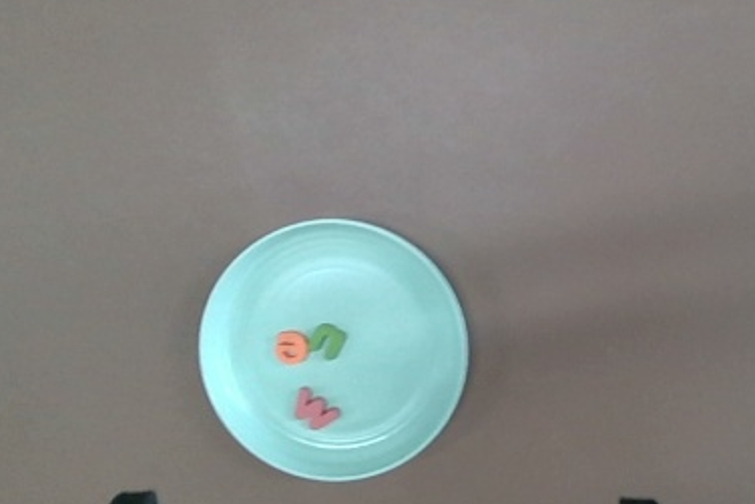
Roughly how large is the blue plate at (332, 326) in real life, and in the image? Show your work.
Physical size ≈ 19.8 cm
Edge pixels: (239, 256), (427, 443)
Apparent size = sqrt((427 - 239)^2 + (443 - 256)^2) = 265 px
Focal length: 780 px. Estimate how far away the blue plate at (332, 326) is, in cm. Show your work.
Distance = focal length * physical size / apparent size = 780 * 19.8 / 265 = 58.3 cm
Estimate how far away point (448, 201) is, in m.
0.589
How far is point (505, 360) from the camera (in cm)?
59.8
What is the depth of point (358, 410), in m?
0.600
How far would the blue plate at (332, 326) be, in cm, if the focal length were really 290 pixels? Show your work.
Distance = focal length * physical size / apparent size = 290 * 19.8 / 265 = 21.7 cm
